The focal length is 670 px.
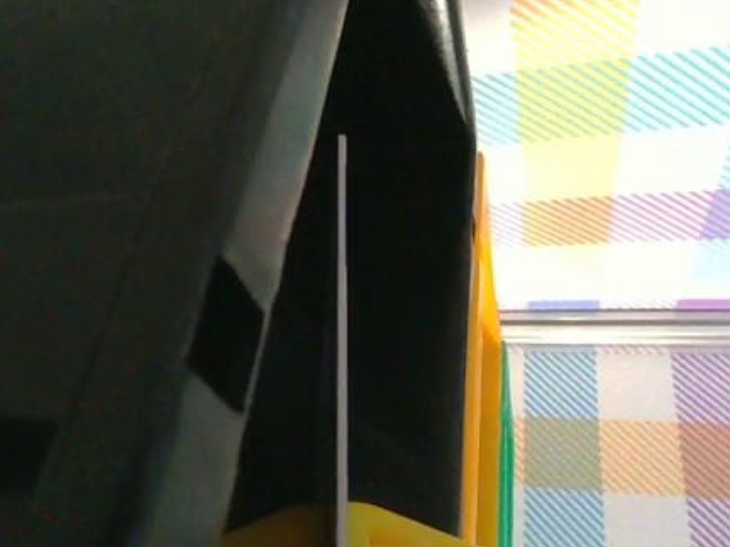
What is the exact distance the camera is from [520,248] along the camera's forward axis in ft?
2.492

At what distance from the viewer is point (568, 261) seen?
77.6cm

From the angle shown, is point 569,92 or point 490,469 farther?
point 569,92

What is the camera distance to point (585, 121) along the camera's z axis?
0.581 metres

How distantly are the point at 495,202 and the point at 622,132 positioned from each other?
0.468 ft

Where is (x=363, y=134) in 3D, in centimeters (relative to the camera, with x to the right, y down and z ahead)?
(-0.1, -3.5, 16.9)

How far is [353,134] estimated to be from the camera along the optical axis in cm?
16.9

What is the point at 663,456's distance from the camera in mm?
789

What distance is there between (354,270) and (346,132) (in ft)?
0.116

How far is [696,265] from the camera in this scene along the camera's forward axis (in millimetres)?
757

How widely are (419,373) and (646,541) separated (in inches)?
28.58

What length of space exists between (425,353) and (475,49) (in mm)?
426

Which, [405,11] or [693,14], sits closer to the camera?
[405,11]

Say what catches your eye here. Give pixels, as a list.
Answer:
- thin white-edged card (341, 388)

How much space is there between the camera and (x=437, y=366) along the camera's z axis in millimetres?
145

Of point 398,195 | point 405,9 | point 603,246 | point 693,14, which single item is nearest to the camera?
point 405,9

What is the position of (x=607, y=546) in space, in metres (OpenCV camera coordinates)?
(0.271, 0.306, 0.752)

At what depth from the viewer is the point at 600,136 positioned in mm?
596
